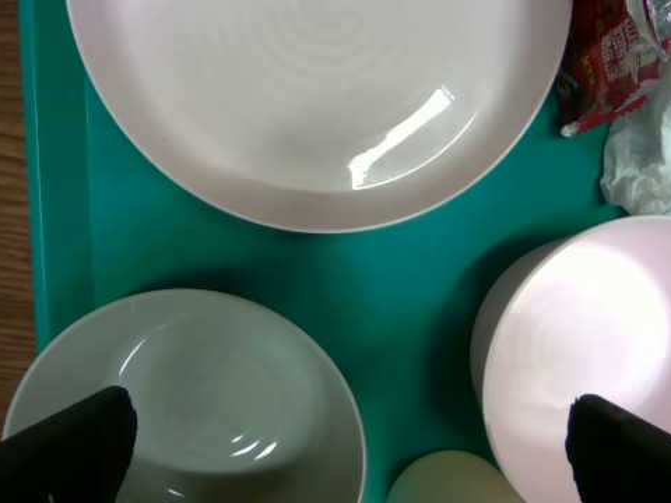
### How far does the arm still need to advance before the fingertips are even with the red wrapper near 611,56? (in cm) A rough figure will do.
Approx. 10 centimeters

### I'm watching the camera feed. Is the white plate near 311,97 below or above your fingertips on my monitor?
Above

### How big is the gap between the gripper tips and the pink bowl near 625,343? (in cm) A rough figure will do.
Approx. 17 centimeters

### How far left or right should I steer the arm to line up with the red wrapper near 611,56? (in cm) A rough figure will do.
Right by 9 centimeters

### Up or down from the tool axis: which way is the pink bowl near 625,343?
Down

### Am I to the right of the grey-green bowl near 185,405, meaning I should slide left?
Yep

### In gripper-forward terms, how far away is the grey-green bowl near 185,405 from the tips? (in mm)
Approx. 73 millimeters

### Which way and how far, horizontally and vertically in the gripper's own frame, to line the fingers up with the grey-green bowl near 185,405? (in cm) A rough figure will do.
Left by 7 centimeters, down by 7 centimeters

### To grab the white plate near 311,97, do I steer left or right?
Left

